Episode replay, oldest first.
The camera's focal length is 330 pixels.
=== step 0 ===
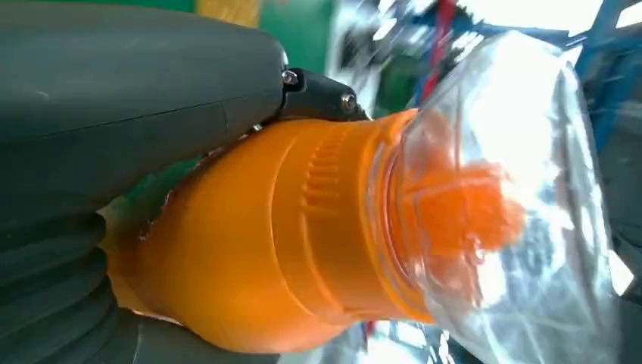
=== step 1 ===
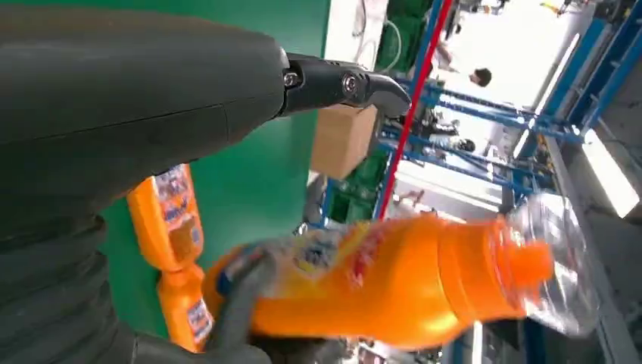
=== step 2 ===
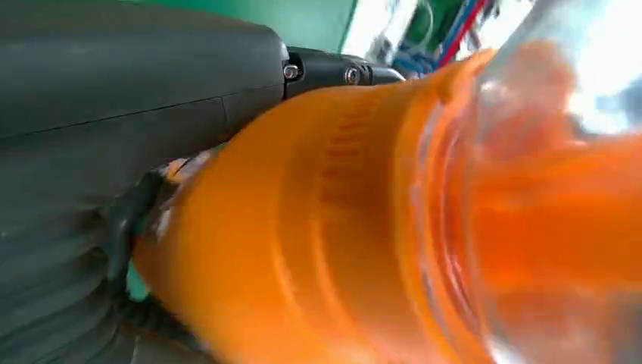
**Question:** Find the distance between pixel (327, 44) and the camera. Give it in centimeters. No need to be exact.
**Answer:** It's about 78 cm away.

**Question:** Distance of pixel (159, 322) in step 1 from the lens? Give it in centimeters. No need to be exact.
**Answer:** Roughly 54 cm.

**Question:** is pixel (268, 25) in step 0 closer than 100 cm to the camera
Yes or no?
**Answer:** Yes.

